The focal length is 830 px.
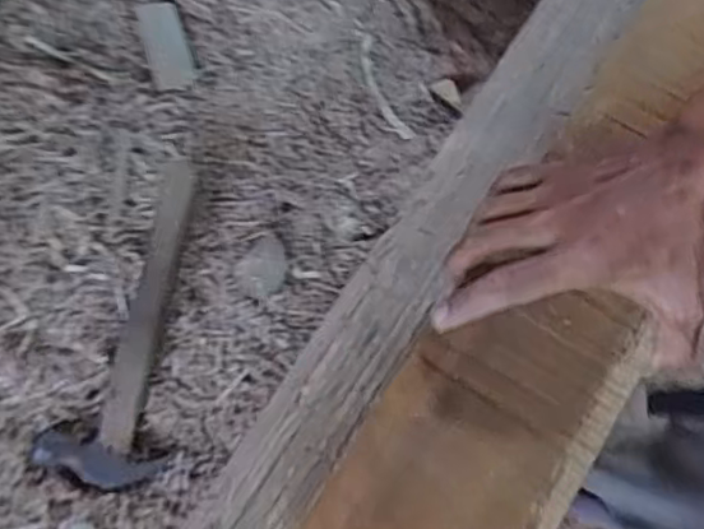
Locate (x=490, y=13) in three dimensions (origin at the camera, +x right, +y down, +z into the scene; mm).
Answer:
(168, -304, 998)

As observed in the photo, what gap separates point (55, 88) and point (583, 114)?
428mm

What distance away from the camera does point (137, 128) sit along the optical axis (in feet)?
2.341

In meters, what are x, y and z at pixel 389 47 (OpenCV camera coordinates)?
(0.036, -0.210, 0.795)

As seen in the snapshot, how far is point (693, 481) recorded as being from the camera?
605mm

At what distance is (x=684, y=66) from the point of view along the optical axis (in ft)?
1.782

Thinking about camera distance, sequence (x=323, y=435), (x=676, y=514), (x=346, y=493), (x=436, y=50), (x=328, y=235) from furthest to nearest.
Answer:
(x=436, y=50), (x=328, y=235), (x=676, y=514), (x=323, y=435), (x=346, y=493)

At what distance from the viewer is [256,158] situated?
72.0 cm

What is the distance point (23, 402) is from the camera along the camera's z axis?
628 mm

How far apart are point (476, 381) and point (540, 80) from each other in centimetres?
24.8

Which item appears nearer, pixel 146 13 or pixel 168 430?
pixel 168 430

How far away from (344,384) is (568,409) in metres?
0.141

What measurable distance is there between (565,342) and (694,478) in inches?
8.01

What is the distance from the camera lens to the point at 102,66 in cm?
72.5

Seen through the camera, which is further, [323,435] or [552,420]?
[323,435]

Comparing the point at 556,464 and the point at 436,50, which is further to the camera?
the point at 436,50

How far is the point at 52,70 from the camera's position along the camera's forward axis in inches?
27.34

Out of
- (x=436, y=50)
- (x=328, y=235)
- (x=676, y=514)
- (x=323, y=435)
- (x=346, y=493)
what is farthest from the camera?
(x=436, y=50)

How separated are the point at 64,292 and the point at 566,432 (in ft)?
1.365

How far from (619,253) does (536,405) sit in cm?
9.7

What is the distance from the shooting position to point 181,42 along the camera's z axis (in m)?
0.754

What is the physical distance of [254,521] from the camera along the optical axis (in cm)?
50.3

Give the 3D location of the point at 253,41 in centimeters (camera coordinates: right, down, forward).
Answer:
(-9.2, -20.8, 76.4)
